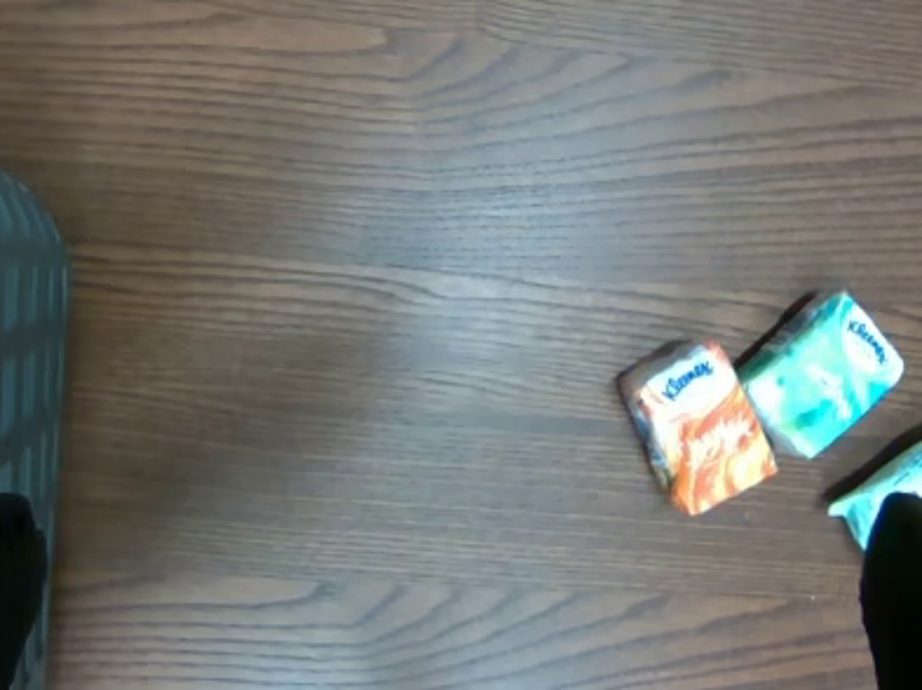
1. Roughly how long would you say the orange packet @ <700, 430> is?
about 3.1 in
2. Let's figure out how wide the orange packet @ <700, 430> is.
about 2.2 in
3. i need the depth for the orange packet @ <700, 430>
about 14.8 in
